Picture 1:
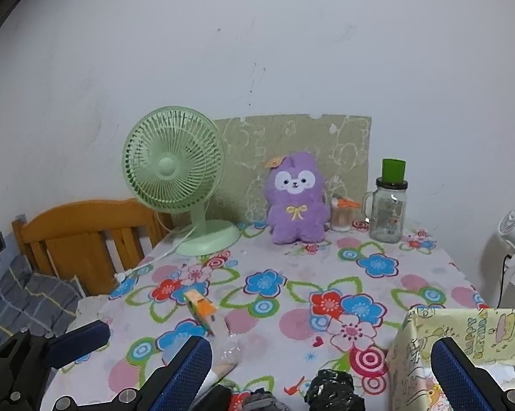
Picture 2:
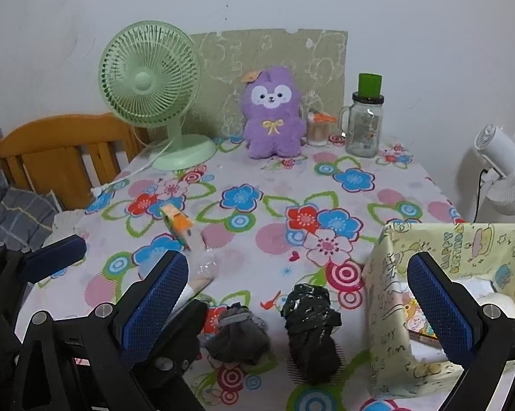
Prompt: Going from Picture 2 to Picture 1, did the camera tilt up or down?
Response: Up

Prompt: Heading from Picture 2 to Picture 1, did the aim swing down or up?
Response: Up

